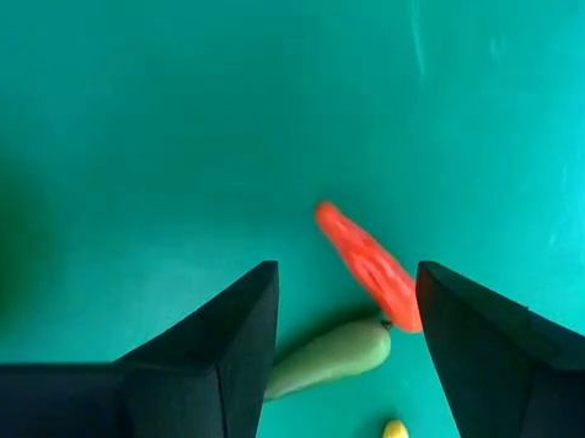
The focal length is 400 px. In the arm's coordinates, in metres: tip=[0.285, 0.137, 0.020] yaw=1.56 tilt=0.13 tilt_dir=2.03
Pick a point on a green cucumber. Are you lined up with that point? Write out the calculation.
Green cucumber: at (344, 352)
Going straight down, the gripper lands at: (347, 258)
Gap right in the picture ≈ 0.000 m
Gap up in the picture ≈ -0.035 m
Picture right, in the arm's axes = (cos(yaw), sin(yaw)) = (cos(1.56), sin(1.56)) = (0.011, 1.000)
Picture up, in the arm's axes = (-sin(yaw), cos(yaw)) = (-1.000, 0.011)
Move = gap right * picture right + gap up * picture up = 0.000 * (0.011, 1.000) + (-0.035) * (-1.000, 0.011) = (0.035, 0.000) m
Goal = tip + move = (0.285, 0.137) + (0.035, 0.000) = (0.320, 0.137) m
Length of the move = sqrt(0.035^2 + 0.000^2) = 0.035 m
Lined up (within 0.02 m)? 0.035 >= 0.02, so no
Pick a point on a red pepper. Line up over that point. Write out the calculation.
Red pepper: at (377, 271)
Going straight down, the gripper lands at: (347, 258)
Gap right in the picture ≈ 0.009 m
Gap up in the picture ≈ -0.004 m
Picture right, in the arm's axes = (cos(yaw), sin(yaw)) = (cos(1.56), sin(1.56)) = (0.011, 1.000)
Picture up, in the arm's axes = (-sin(yaw), cos(yaw)) = (-1.000, 0.011)
Move = gap right * picture right + gap up * picture up = 0.009 * (0.011, 1.000) + (-0.004) * (-1.000, 0.011) = (0.004, 0.009) m
Goal = tip + move = (0.285, 0.137) + (0.004, 0.009) = (0.289, 0.146) m
Length of the move = sqrt(0.004^2 + 0.009^2) = 0.010 m
Lined up to begin with (within 0.02 m)? 0.010 < 0.02, so yes
